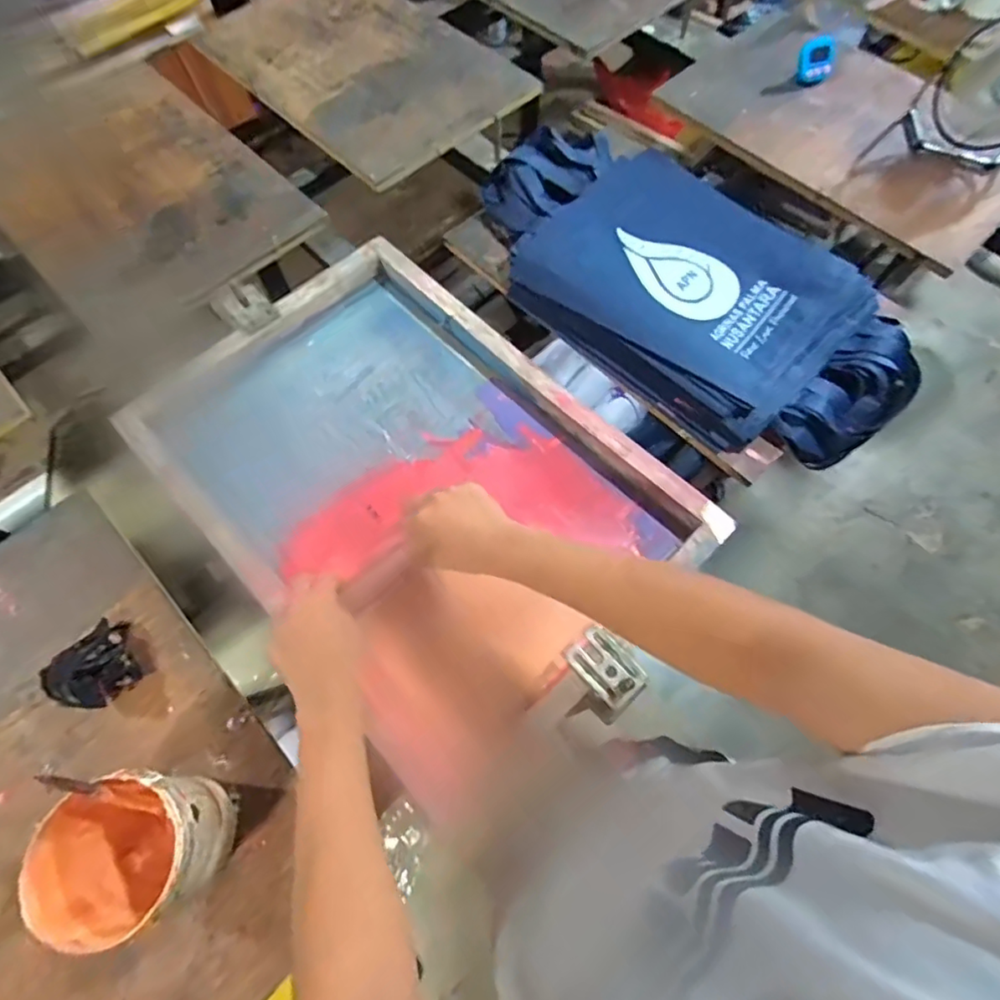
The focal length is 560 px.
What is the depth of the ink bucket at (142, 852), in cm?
50.7
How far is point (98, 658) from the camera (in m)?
0.583
